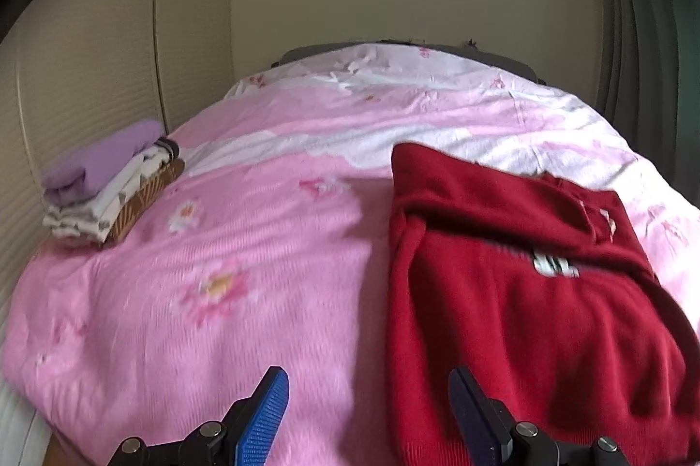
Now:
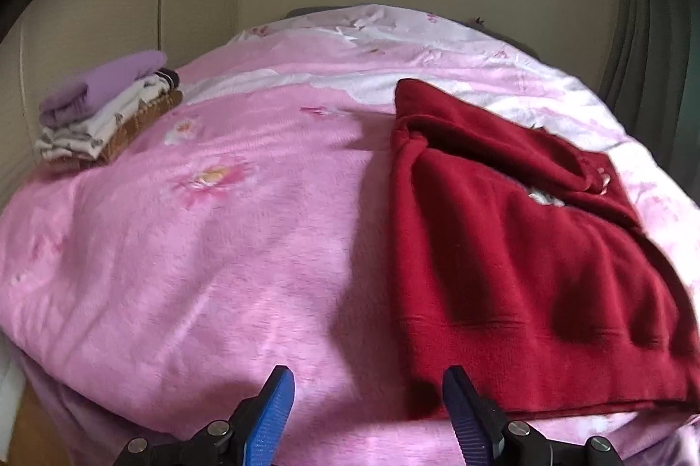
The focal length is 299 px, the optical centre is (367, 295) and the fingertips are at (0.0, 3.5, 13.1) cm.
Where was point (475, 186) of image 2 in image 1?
[474, 279]
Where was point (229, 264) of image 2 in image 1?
[242, 390]
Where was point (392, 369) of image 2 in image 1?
out of view
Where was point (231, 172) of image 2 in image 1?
[234, 282]
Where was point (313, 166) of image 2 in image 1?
[313, 272]
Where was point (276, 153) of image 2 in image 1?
[276, 254]
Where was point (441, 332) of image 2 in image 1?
[437, 456]
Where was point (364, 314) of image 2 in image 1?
[366, 436]
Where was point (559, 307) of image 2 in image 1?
[556, 405]
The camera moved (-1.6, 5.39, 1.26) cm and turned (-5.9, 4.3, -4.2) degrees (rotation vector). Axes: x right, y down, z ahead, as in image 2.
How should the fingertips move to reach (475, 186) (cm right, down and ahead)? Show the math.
In image 1: (474, 279)
Lens distortion: too large to triangulate
Estimated depth ≈ 20.4 cm
Right of the camera ≈ 8.1 cm
Down from the camera ≈ -8.2 cm
From the fingertips = (right, down, depth) - fingertips = (8.1, -8.2, 20.4) - (0.0, 3.5, 13.1) = (8.1, -11.7, 7.3) cm
Would closing now pinch that exact spot? no
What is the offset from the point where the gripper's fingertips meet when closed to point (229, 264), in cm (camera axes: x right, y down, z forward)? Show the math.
In image 1: (242, 390)
Lens distortion: too large to triangulate
Estimated depth ≈ 15.7 cm
Right of the camera ≈ -7.9 cm
Down from the camera ≈ -1.7 cm
From the fingertips = (right, down, depth) - fingertips = (-7.9, -1.7, 15.7) - (0.0, 3.5, 13.1) = (-7.9, -5.2, 2.6) cm
Would closing now pinch that exact spot? no
